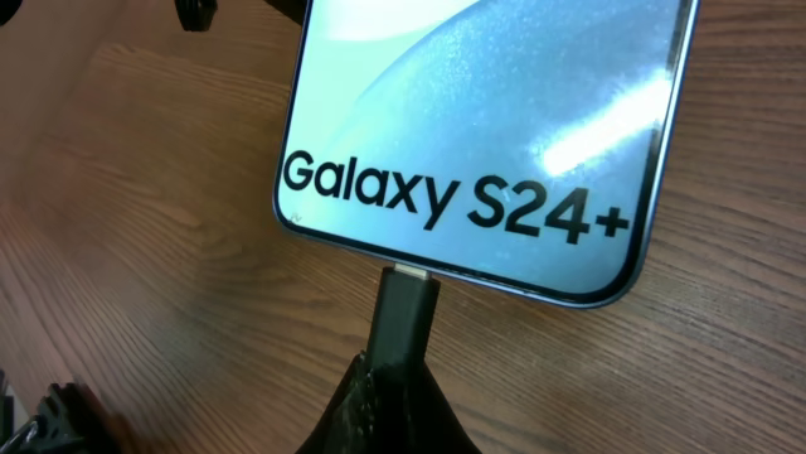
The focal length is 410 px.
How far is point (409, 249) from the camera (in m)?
0.078
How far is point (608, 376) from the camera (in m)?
0.219
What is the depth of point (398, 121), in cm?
8.0
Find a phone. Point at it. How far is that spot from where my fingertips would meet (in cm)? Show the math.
Where the fingertips would meet: at (398, 375), depth: about 9.5 cm
Phone: at (482, 107), depth: about 7.3 cm
Ahead = object depth - fingertip depth = 7.3 - 9.5 = -2.2 cm
Right of the fingertips: about 1.5 cm
Down from the fingertips: about -5.6 cm
Total distance = sqrt(ahead^2 + right^2 + down^2) = sqrt((-2.2)^2 + 1.5^2 + (-5.6)^2) = 6.2 cm
